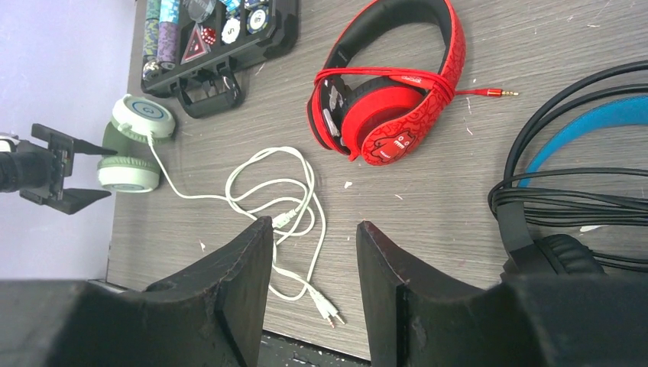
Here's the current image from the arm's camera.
Question: If the wrist camera were aimed at the blue inner headband, which way should it pan to aim at the red over-ear headphones near column 372, row 120, right or left?
Answer: left

Question: Of the red over-ear headphones near column 372, row 120 or the black over-ear headphones near column 554, row 254, which one would someone be wrong to call the one on the left in this photo?
Answer: the black over-ear headphones

Question: If the blue inner headband gets towed away from the middle of the image, which side goes last, right or left?
Answer: left

Question: If this photo were flipped vertically, which side would the black over-ear headphones near column 554, row 254 be on, right or left?
Answer: right

